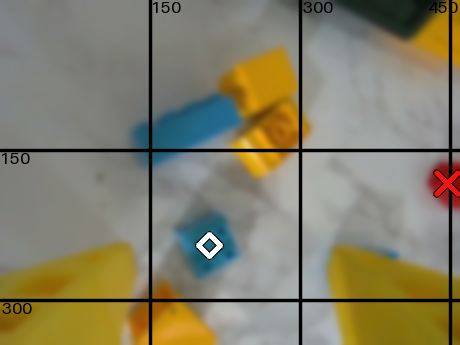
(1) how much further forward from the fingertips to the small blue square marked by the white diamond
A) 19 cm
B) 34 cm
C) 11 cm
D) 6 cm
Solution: D
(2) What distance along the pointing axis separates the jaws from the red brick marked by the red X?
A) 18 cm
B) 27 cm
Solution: A
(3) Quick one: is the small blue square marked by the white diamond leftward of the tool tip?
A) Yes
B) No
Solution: A
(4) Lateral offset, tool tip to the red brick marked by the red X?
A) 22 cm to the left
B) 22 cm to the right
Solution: B
